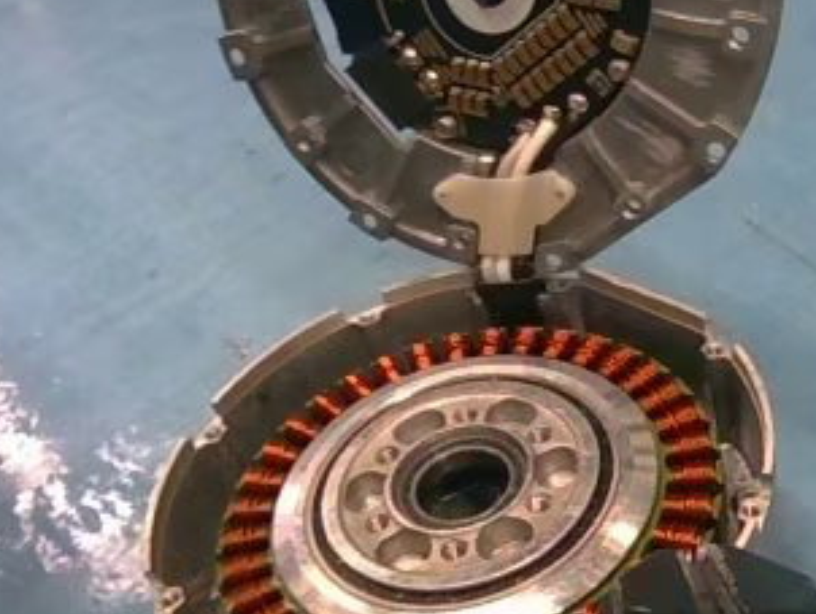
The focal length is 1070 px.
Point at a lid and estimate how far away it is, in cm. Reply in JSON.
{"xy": [506, 17], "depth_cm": 17.5}
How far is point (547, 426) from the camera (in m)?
0.170
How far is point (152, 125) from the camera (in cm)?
33.6
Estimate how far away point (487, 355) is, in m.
0.188
